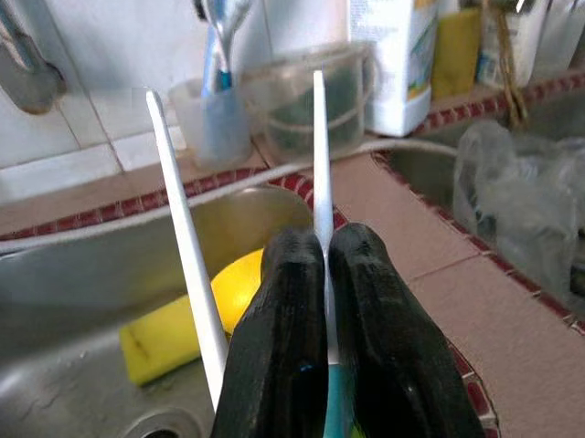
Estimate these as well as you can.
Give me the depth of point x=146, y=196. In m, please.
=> The depth is 0.367 m.
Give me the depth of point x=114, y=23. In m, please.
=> The depth is 0.339 m.
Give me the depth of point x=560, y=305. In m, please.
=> The depth is 0.210 m.
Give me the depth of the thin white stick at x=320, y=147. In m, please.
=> The depth is 0.127 m.
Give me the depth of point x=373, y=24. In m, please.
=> The depth is 0.343 m.
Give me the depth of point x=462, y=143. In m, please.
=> The depth is 0.397 m.
